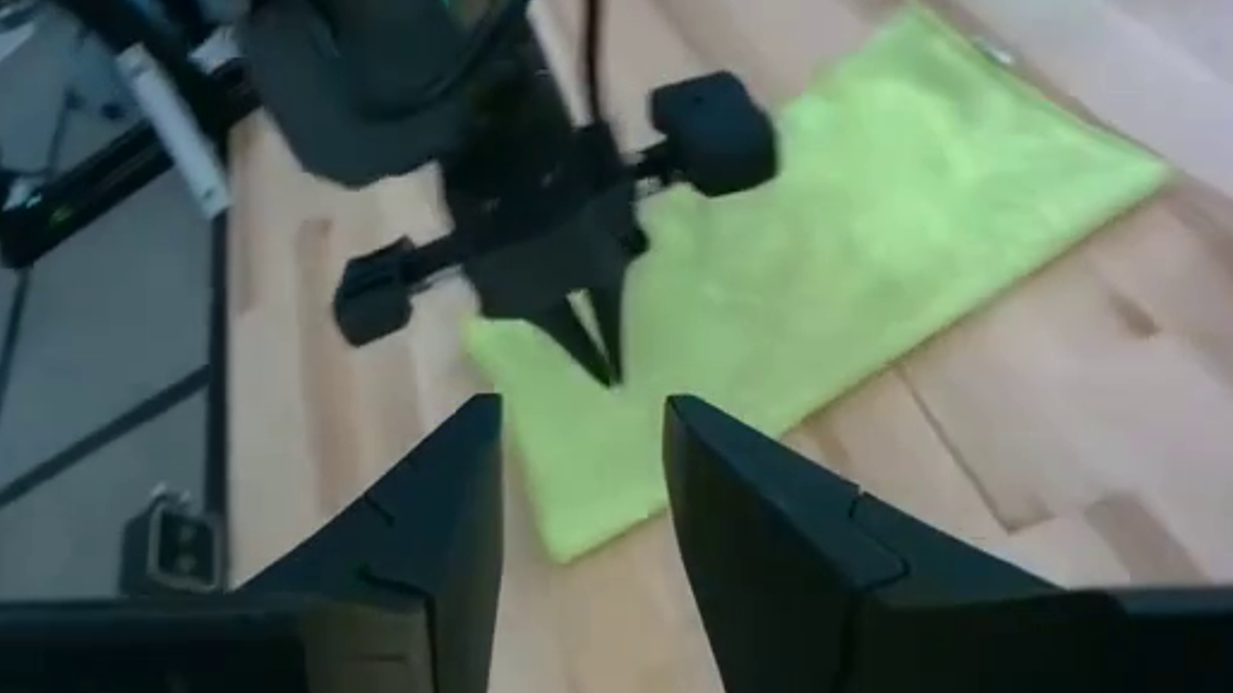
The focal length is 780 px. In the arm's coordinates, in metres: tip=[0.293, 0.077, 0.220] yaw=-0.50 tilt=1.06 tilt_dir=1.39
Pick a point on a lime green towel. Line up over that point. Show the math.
Lime green towel: at (951, 178)
Spot straight below the gripper: (875, 679)
Error right in the picture ~ 0.082 m
Error up in the picture ~ 0.203 m
Picture right, in the arm's axes = (cos(yaw), sin(yaw)) = (cos(-0.50), sin(-0.50)) = (0.878, -0.479)
Picture up, in the arm's axes = (-sin(yaw), cos(yaw)) = (0.479, 0.878)
Move = error right * picture right + error up * picture up = 0.082 * (0.878, -0.479) + 0.203 * (0.479, 0.878) = (0.169, 0.139) m
New position = tip + move = (0.293, 0.077) + (0.169, 0.139) = (0.462, 0.216) m
Length of the move = sqrt(0.169**2 + 0.139**2) = 0.219 m
Lined up already (within 0.02 m)? 0.219 >= 0.02, so no
